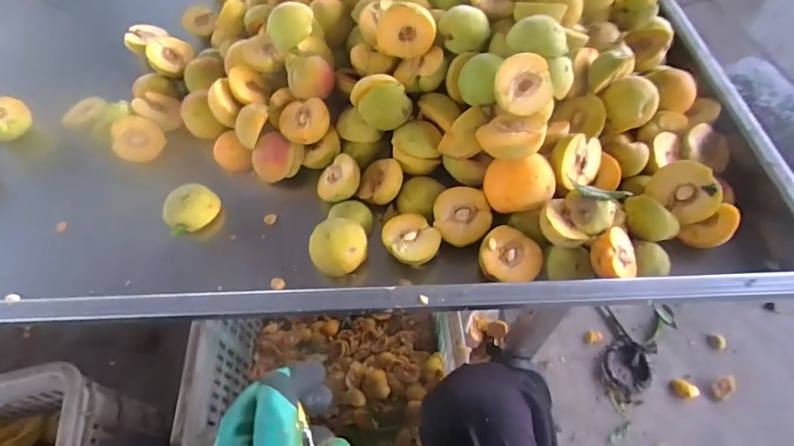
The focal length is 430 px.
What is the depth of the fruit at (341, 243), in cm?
48.2
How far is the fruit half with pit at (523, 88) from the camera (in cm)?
44.9
